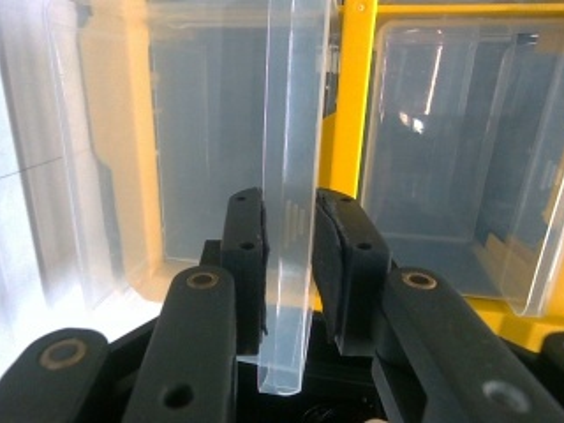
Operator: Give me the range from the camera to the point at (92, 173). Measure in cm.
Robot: ~16.8 cm
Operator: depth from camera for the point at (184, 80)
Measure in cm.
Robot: ~17.0 cm
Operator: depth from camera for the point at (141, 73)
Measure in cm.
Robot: ~16.6 cm
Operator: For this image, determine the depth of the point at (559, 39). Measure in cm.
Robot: ~17.2 cm
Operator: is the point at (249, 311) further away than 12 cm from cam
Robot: No
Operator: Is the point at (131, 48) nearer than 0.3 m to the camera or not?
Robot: Yes
